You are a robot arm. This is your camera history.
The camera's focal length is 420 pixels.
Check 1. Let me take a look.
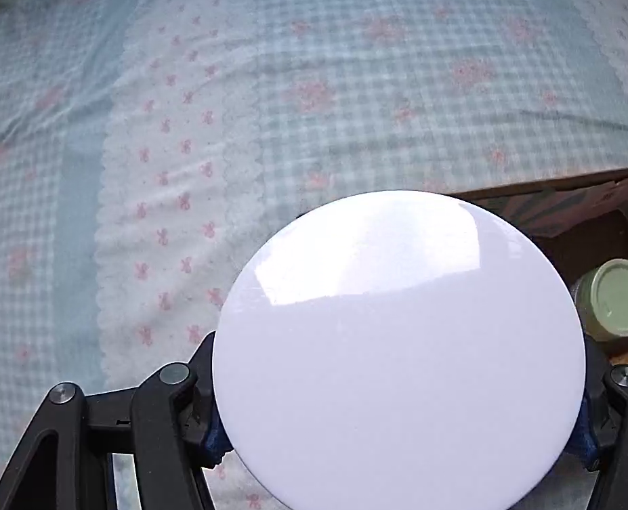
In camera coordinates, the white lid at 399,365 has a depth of 6.8 centimetres.
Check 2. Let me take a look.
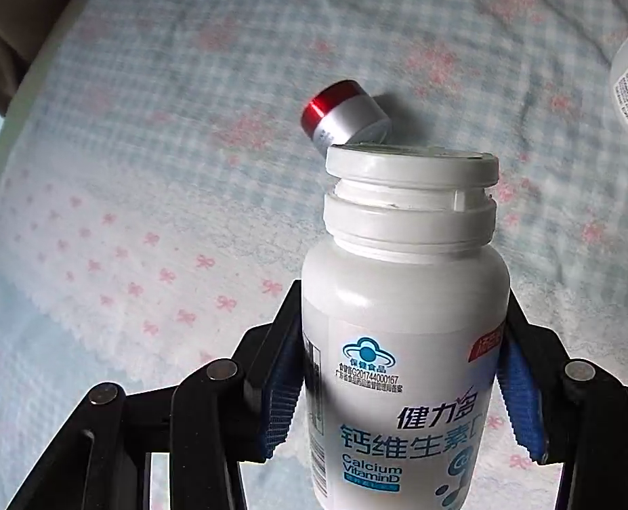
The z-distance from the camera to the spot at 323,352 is 9.0 centimetres.
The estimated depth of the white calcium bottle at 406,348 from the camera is 7.8 centimetres.
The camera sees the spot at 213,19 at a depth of 36.2 centimetres.
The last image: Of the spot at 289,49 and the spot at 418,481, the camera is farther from the spot at 289,49.
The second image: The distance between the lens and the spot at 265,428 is 7.8 centimetres.
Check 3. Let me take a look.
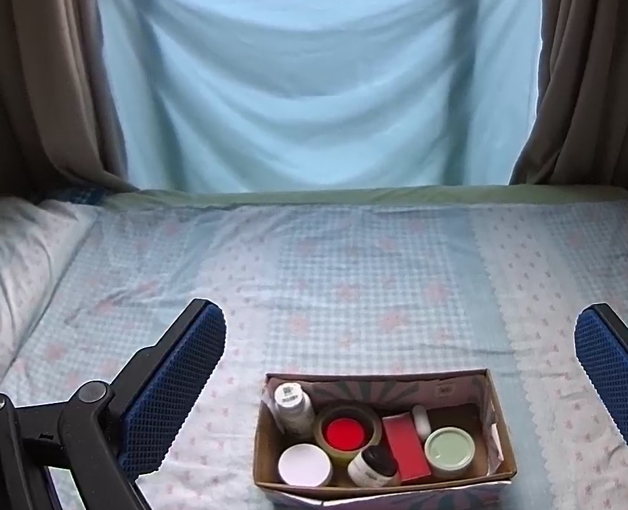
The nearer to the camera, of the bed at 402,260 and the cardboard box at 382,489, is the cardboard box.
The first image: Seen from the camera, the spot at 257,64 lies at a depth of 41.2 centimetres.
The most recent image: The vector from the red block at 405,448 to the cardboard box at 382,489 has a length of 10.4 centimetres.
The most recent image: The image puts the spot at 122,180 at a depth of 118.6 centimetres.
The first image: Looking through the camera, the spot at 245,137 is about 39.3 centimetres away.
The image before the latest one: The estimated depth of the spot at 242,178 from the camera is 32.8 centimetres.
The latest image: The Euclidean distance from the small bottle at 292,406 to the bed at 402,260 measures 43.0 centimetres.
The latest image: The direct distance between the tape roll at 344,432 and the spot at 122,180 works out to 100.1 centimetres.
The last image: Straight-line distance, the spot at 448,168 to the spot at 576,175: 40.1 centimetres.
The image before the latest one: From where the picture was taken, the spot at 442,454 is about 8.8 centimetres away.
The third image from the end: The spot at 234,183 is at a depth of 38.1 centimetres.
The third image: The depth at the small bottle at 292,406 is 52.7 centimetres.
